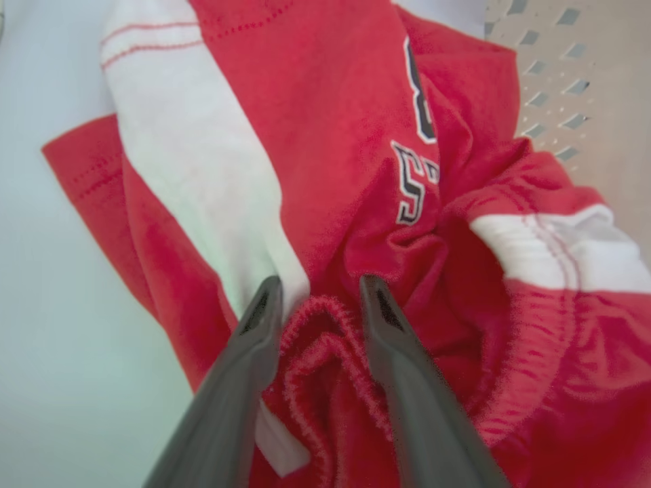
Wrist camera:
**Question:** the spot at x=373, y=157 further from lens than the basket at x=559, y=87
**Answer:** No

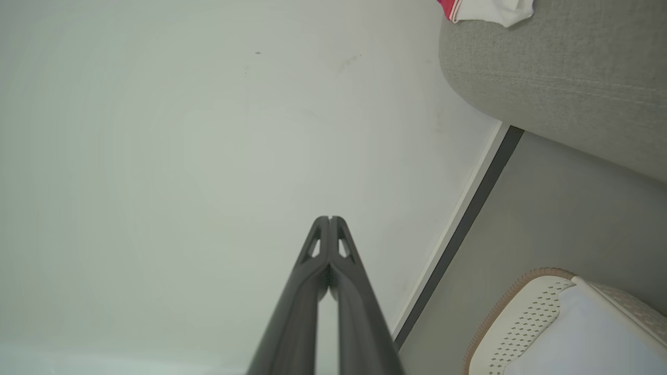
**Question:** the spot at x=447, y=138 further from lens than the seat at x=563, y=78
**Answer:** Yes

